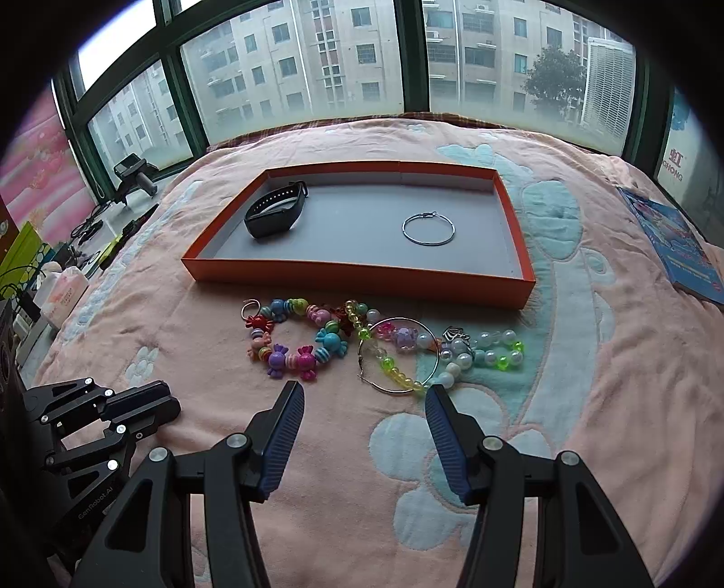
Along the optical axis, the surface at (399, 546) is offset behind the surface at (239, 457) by 31 millimetres.
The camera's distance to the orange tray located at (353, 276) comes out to 190 millimetres.
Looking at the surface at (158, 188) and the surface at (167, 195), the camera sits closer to the surface at (167, 195).
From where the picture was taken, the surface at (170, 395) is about 165 millimetres away.
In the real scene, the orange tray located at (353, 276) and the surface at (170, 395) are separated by 164 millimetres, point to point.
